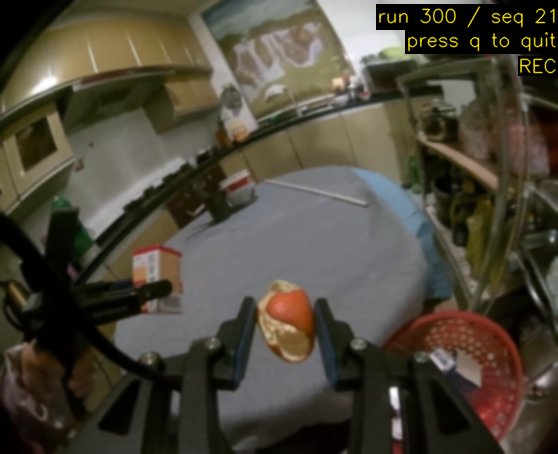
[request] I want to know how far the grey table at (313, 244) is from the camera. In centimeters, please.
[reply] 40.0
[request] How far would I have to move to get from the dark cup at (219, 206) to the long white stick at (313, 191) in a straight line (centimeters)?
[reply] 31.8
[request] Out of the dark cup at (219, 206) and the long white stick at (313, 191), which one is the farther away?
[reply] dark cup
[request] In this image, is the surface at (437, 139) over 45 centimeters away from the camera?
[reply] Yes.
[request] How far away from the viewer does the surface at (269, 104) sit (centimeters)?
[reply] 182.6
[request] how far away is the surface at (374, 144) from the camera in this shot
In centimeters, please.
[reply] 135.5
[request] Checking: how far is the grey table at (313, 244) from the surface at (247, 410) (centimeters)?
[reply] 30.2
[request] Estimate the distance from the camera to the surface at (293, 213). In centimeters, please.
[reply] 53.6
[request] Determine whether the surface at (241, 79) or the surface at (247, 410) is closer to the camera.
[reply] surface at (247, 410)
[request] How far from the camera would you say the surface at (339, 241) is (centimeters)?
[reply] 37.4
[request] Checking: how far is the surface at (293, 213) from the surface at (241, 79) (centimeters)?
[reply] 206.3
